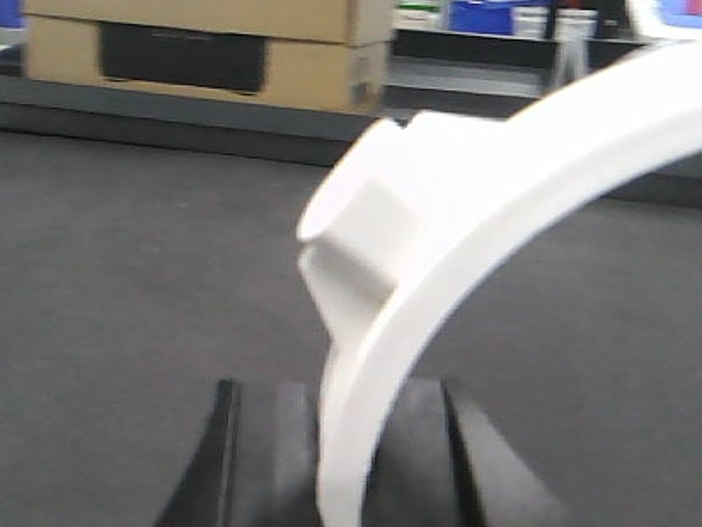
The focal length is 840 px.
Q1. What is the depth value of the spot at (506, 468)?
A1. 3.6 inches.

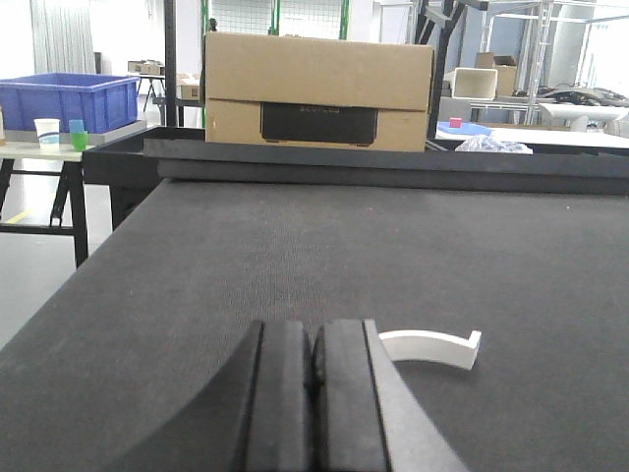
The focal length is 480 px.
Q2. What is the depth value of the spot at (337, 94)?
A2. 38.5 inches.

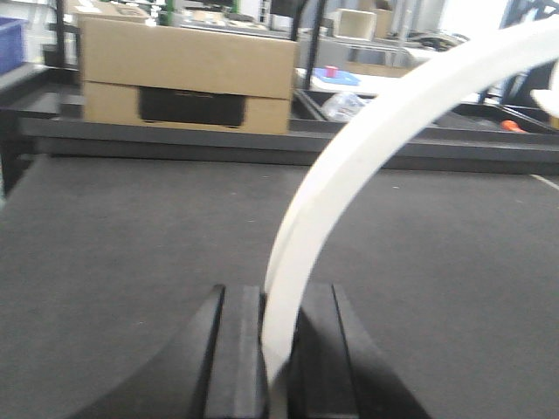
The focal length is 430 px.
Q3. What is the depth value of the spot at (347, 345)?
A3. 3.5 inches.

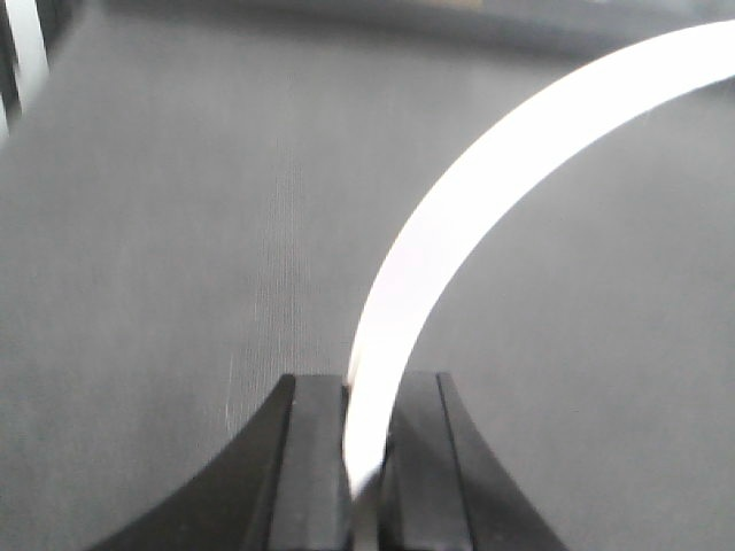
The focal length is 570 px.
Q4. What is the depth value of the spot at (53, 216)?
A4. 19.0 inches.

